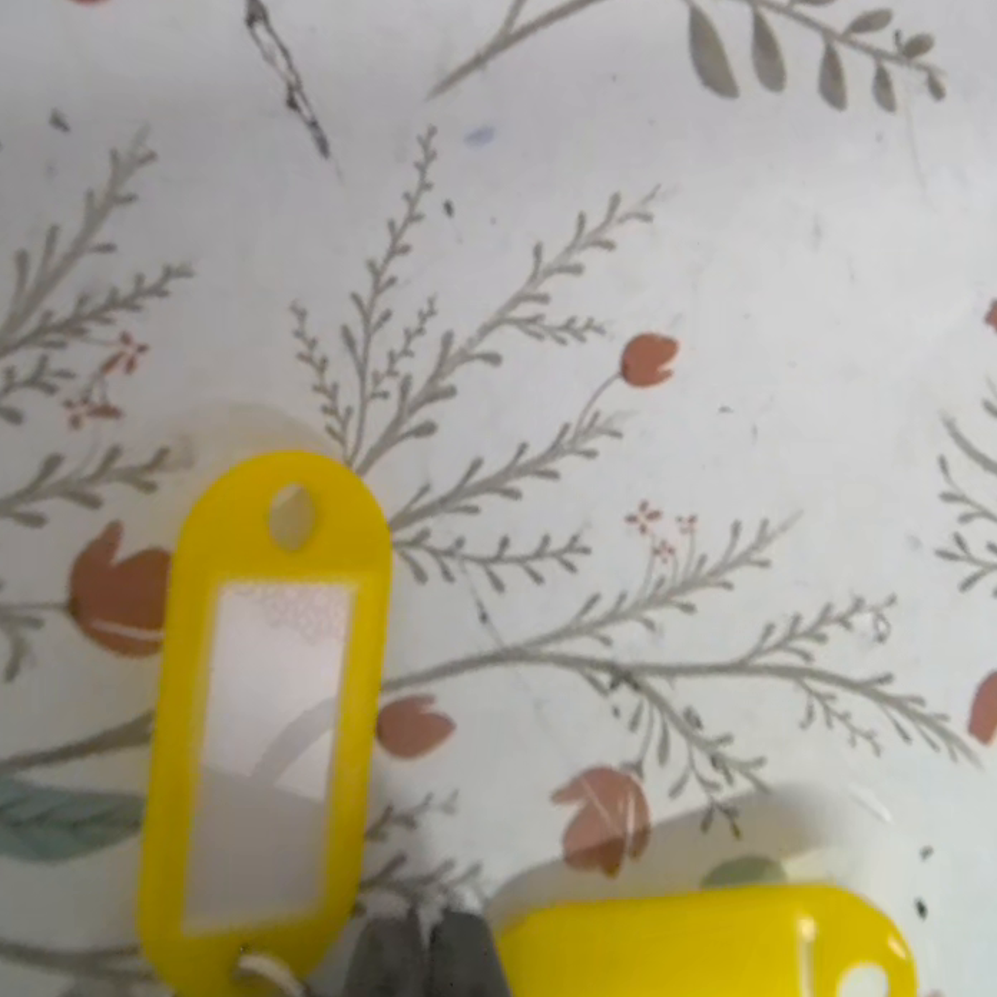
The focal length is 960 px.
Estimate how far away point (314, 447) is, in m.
0.097
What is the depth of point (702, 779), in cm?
10.9
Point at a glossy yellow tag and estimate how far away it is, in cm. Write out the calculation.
Pixel: (280, 566)
Edge pixels: (156, 719), (371, 742)
Apparent size = √((371 - 156)² + (742 - 719)²) = 216 px
Physical size ≈ 2.1 cm
Depth = focal length × physical size / apparent size = 960 × 2.1 / 216 = 9.3 cm
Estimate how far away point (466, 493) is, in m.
0.101
